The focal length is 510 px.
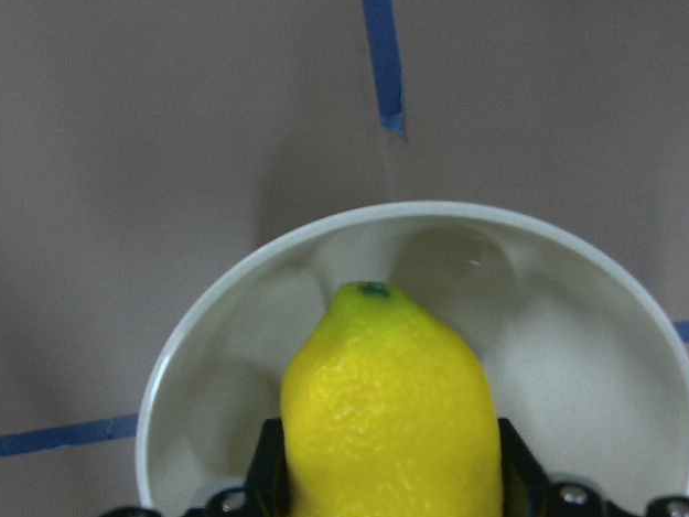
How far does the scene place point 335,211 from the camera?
0.193 meters

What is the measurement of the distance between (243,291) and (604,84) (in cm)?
14.6

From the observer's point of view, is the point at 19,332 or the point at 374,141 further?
the point at 19,332

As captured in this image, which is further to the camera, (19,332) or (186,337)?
(19,332)

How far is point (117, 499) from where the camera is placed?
0.747 ft

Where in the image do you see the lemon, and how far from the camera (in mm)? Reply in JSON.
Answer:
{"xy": [391, 415], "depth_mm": 126}

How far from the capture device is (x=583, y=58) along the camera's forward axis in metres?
0.178

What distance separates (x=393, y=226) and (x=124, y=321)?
0.373ft

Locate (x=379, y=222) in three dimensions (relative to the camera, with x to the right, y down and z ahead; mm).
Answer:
(13, -13, 188)

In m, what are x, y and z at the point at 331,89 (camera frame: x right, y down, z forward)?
(-0.005, -0.060, 0.182)

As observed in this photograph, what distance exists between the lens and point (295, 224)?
0.195 meters

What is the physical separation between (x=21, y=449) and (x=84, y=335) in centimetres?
6.4

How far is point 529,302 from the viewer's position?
0.196 m

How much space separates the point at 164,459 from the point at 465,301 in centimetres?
11.8

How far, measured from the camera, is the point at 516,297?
19.6 cm

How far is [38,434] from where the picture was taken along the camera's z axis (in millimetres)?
220

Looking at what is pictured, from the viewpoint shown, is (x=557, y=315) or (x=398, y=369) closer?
(x=398, y=369)

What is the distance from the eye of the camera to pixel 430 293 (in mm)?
198
